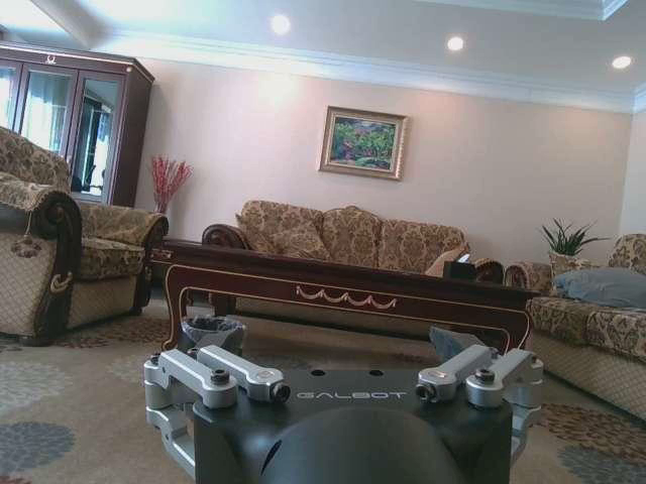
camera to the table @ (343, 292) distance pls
179.8 cm.

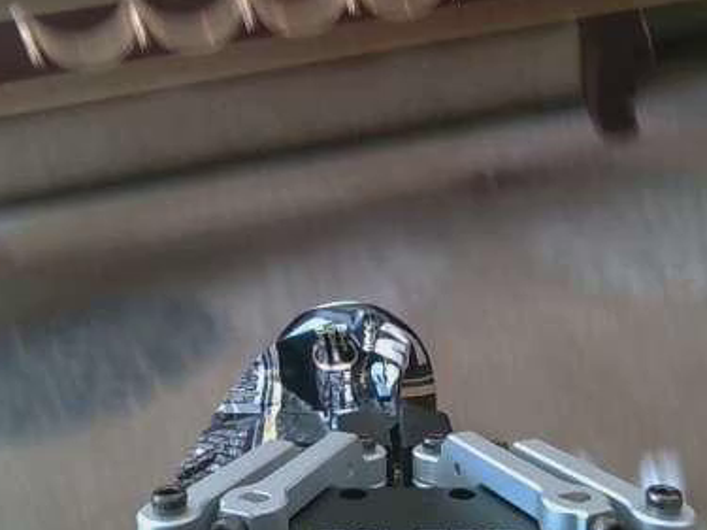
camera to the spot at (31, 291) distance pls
121.3 cm.

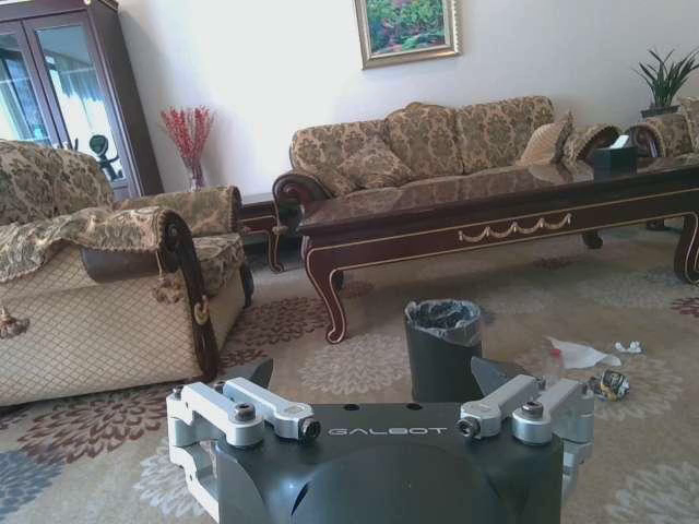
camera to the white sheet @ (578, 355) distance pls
138.3 cm.

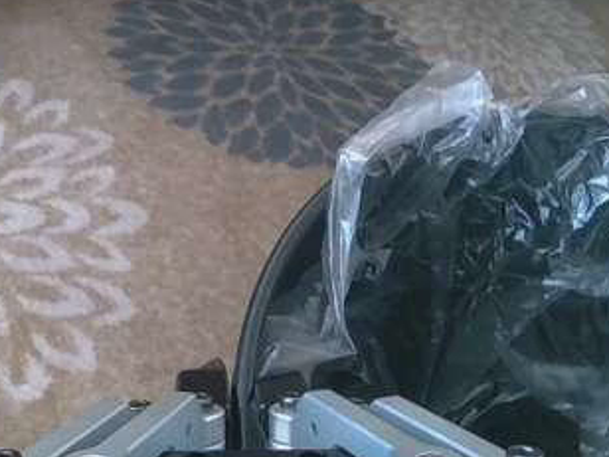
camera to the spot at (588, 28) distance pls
112.1 cm.

